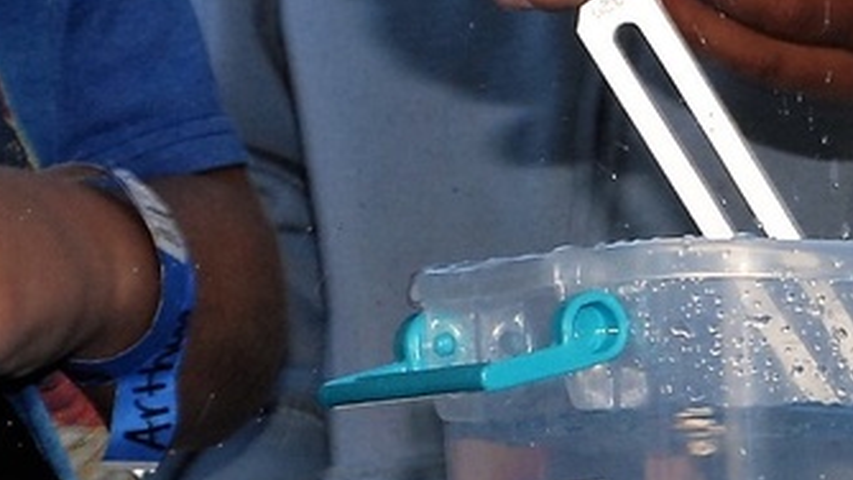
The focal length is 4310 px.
- Euclidean the blue plastic bin latch at pixel (448,374)–the metal tuning fork at pixel (754,197): 12.9 cm
